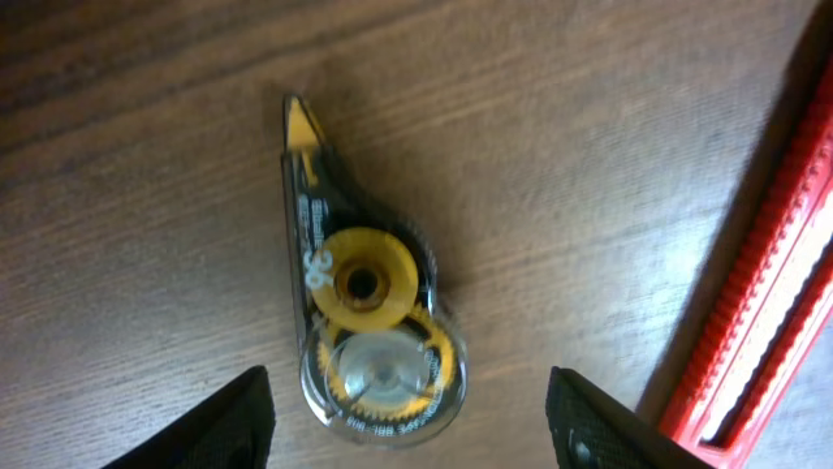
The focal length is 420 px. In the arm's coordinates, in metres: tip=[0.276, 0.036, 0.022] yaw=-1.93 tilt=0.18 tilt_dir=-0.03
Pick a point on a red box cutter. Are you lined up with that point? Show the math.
Red box cutter: at (776, 295)
Going straight down, the gripper lands at: (417, 341)
Offset right in the picture ≈ 0.094 m
Offset up in the picture ≈ 0.014 m
Picture right, in the arm's axes = (cos(yaw), sin(yaw)) = (cos(-1.93), sin(-1.93)) = (-0.352, -0.936)
Picture up, in the arm's axes = (-sin(yaw), cos(yaw)) = (0.936, -0.352)
Move = offset right * picture right + offset up * picture up = 0.094 * (-0.352, -0.936) + 0.014 * (0.936, -0.352) = (-0.020, -0.093) m
New position = tip + move = (0.276, 0.036) + (-0.020, -0.093) = (0.256, -0.057) m
Distance to move = sqrt((-0.020)^2 + (-0.093)^2) = 0.095 m
Lined up (within 0.02 m)? 0.095 >= 0.02, so no
